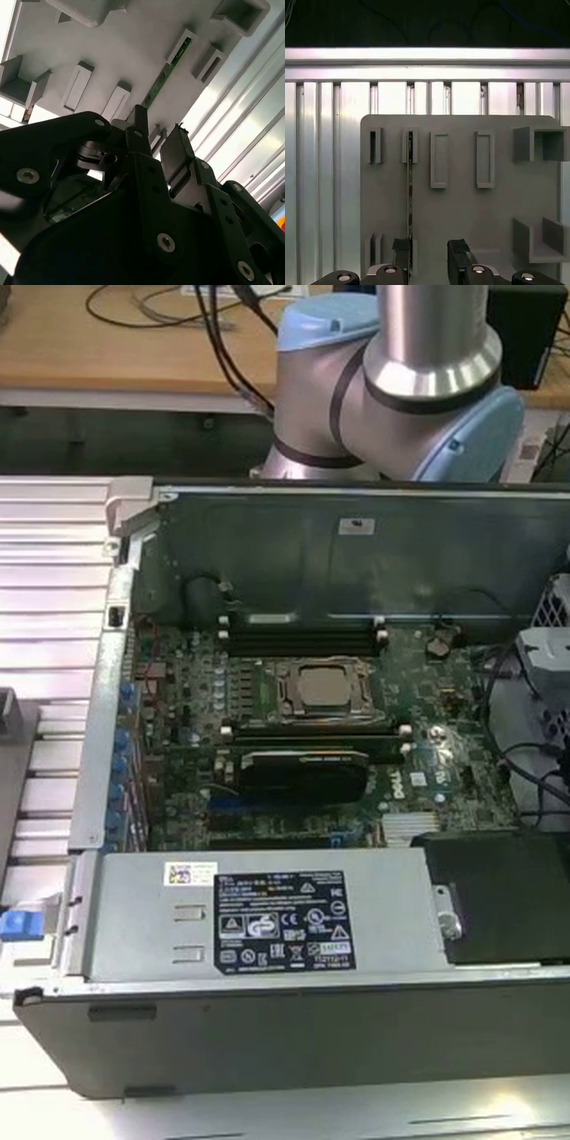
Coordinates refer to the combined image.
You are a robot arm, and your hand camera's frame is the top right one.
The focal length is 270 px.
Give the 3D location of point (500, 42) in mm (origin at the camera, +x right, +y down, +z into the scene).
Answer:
(301, -415, 1135)

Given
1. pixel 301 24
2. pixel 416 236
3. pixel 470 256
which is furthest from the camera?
pixel 301 24

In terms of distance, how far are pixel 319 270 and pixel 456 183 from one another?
17.5cm

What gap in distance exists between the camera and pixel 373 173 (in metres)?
0.280

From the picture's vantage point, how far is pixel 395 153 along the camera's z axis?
281 millimetres

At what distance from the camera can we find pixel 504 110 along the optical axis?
29.7 cm

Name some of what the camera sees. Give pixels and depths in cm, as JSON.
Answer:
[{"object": "grey plastic fixture plate", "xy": [460, 212], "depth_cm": 28.4}, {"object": "thin green circuit-board ram stick", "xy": [409, 184], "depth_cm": 27.9}]

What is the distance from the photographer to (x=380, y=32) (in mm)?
1105

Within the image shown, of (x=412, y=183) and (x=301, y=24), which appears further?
(x=301, y=24)

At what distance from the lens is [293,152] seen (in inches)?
11.14

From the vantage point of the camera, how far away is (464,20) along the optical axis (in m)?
1.124

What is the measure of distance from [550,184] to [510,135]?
6.8 cm

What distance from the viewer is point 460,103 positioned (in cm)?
29.5

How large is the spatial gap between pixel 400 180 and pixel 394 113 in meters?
0.073

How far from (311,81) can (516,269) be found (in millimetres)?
297

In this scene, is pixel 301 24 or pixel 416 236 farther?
pixel 301 24

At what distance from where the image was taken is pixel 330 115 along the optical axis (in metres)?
0.287

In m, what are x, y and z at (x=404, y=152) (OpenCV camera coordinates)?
(-0.023, 0.010, 0.271)
